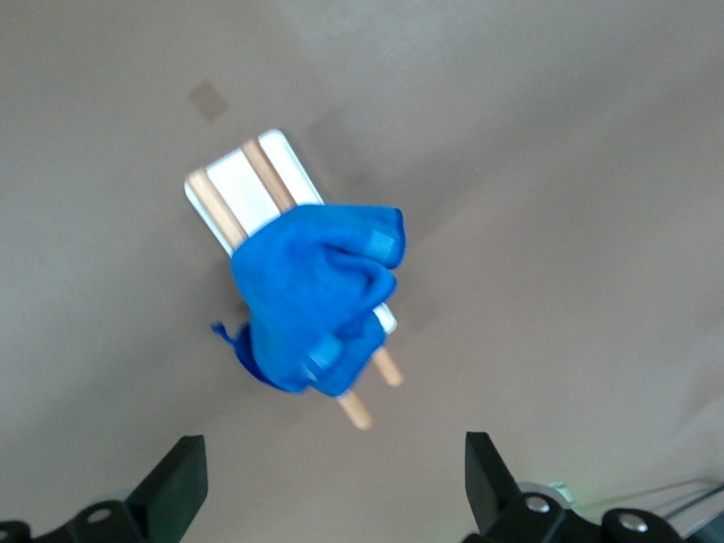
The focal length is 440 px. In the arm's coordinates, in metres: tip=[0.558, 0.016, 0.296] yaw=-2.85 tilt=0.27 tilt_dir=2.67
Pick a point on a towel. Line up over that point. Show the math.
Towel: pixel (316, 300)
Going straight down, the gripper lands at: (308, 311)
Gap right in the picture ~ 0.006 m
Gap up in the picture ~ 0.007 m
Picture right, in the arm's axes = (cos(yaw), sin(yaw)) = (cos(-2.85), sin(-2.85)) = (-0.958, -0.287)
Picture up, in the arm's axes = (-sin(yaw), cos(yaw)) = (0.287, -0.958)
Move = gap right * picture right + gap up * picture up = 0.006 * (-0.958, -0.287) + 0.007 * (0.287, -0.958) = (-0.004, -0.008) m
New position = tip + move = (0.558, 0.016) + (-0.004, -0.008) = (0.554, 0.008) m
Distance to move = sqrt((-0.004)**2 + (-0.008)**2) = 0.009 m
Already lined up (within 0.02 m)? 0.009 < 0.02, so yes
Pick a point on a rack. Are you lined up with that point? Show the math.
Rack: pixel (240, 181)
Going straight down, the gripper lands at: (308, 311)
Gap right in the picture ~ -0.048 m
Gap up in the picture ~ 0.080 m
Picture right, in the arm's axes = (cos(yaw), sin(yaw)) = (cos(-2.85), sin(-2.85)) = (-0.958, -0.287)
Picture up, in the arm's axes = (-sin(yaw), cos(yaw)) = (0.287, -0.958)
Move = gap right * picture right + gap up * picture up = -0.048 * (-0.958, -0.287) + 0.080 * (0.287, -0.958) = (0.069, -0.063) m
New position = tip + move = (0.558, 0.016) + (0.069, -0.063) = (0.627, -0.047) m
Distance to move = sqrt(0.069**2 + (-0.063)**2) = 0.093 m
Lined up (within 0.02 m)? 0.093 >= 0.02, so no
